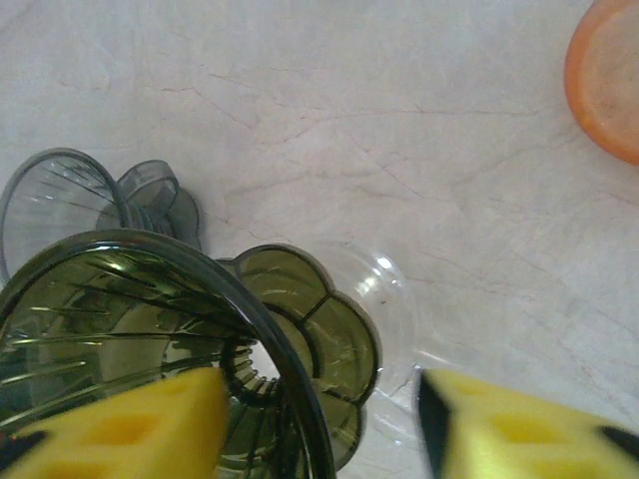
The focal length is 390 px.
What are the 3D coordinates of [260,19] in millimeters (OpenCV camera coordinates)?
(-38, -152, 267)

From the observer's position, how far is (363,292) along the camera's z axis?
24.4cm

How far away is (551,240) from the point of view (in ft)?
0.689

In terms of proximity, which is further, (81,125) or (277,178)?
(81,125)

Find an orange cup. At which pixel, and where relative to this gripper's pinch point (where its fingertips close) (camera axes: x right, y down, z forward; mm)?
[609, 80], offset (148, -117, 105)

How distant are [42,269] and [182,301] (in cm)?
4.0

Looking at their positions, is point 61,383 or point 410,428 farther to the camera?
point 410,428

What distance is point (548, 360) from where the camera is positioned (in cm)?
21.1

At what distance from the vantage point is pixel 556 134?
0.685 ft

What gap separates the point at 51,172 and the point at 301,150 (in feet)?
0.498

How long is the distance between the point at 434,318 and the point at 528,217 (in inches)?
3.03

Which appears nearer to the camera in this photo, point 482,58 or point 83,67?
point 482,58

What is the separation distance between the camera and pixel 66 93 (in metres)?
0.329

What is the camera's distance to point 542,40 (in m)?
0.210

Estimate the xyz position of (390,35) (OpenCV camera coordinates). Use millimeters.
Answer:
(46, -125, 238)

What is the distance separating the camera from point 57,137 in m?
0.333

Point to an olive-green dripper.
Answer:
(129, 330)

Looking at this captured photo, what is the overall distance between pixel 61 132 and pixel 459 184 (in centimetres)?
32.4

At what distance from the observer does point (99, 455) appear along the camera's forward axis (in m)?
0.058
